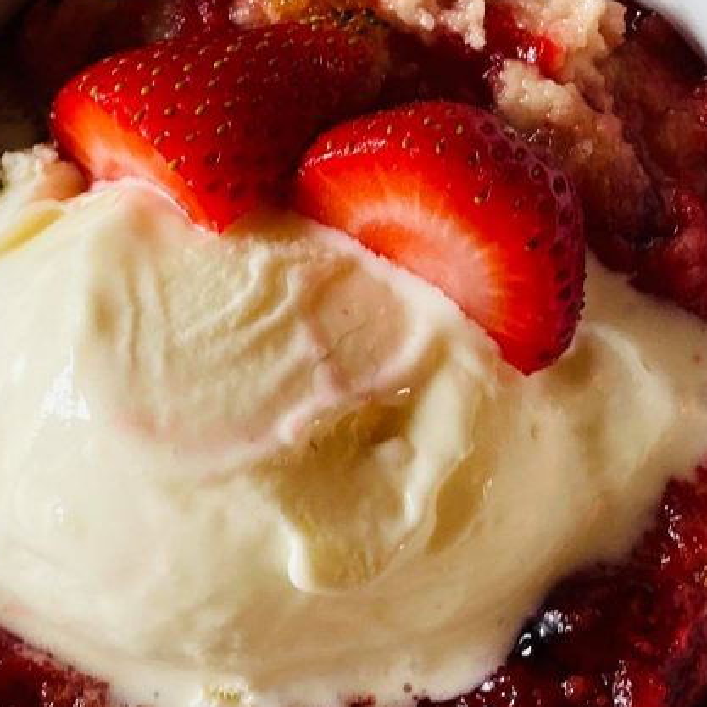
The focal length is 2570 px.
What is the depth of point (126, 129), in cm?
24.3
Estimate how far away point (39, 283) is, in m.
0.246
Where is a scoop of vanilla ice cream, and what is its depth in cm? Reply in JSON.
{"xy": [282, 458], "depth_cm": 24.3}
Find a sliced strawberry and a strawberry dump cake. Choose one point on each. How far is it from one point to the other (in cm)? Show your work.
Sliced strawberry: pixel (216, 109), depth ≈ 24.0 cm
Strawberry dump cake: pixel (322, 395), depth ≈ 24.3 cm
Offset across the image ≈ 2.9 cm
Depth offset = 24.3 − 24.0 = 0.3 cm
Total distance = √(offset across the image² + depth offset²) = √(2.9² + 0.3²) = 2.9 cm
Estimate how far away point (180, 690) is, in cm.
25.5
